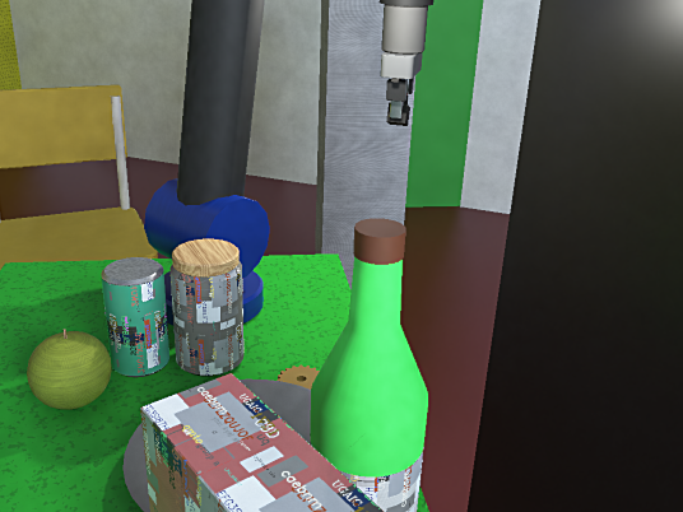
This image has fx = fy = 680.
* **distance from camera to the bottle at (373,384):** 41.1 cm
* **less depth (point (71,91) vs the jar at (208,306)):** The jar at (208,306)
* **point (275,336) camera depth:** 85.9 cm
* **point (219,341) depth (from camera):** 75.4 cm
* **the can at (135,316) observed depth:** 73.2 cm
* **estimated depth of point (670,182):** 71.2 cm
